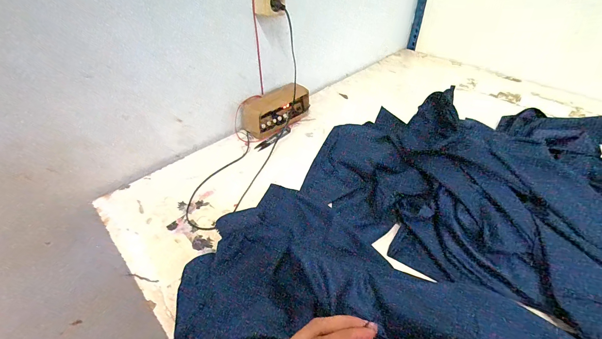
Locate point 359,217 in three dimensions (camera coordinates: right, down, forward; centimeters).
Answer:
(10.9, 8.9, 52.8)

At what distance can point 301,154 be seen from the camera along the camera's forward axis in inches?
27.05

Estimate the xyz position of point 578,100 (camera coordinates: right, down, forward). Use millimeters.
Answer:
(820, -203, 835)

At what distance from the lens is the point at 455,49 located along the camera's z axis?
108.5 centimetres

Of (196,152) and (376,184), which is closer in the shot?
(376,184)

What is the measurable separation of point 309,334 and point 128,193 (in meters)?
0.504

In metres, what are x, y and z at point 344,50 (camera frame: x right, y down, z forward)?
(0.142, -0.388, 0.920)

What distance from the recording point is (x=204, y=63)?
0.616 m

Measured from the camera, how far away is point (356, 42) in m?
0.951

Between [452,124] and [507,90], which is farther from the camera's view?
[507,90]

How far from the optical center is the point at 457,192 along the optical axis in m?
0.492

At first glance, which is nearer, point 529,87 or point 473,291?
point 473,291

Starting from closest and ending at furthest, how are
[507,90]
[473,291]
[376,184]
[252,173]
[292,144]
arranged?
[473,291]
[376,184]
[252,173]
[292,144]
[507,90]

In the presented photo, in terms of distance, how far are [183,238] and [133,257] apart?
0.087m

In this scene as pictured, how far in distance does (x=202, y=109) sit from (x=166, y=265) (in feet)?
1.161

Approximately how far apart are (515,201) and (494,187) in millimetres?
36

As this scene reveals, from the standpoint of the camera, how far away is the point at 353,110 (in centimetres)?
81.1

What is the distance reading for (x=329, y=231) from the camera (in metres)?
0.506

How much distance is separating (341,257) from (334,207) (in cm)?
12.0

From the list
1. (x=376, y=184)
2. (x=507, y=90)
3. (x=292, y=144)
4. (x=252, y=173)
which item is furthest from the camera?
(x=507, y=90)

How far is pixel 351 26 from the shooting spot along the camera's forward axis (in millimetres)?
899

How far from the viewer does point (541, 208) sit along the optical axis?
1.488 feet

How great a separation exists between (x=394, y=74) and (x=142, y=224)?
87.8 centimetres
